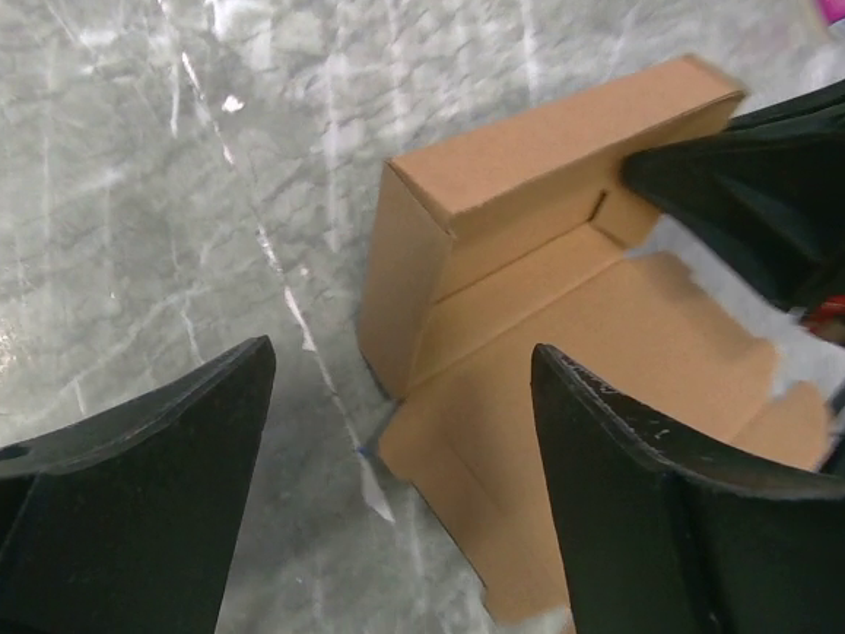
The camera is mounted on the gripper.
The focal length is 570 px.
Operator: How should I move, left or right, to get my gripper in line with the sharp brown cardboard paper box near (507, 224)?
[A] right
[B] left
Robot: A
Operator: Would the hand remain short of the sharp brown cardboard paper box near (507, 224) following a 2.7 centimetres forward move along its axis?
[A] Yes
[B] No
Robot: A
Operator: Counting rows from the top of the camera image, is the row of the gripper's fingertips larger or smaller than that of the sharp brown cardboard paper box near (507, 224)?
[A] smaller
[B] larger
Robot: B
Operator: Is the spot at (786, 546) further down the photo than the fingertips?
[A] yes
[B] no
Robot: A
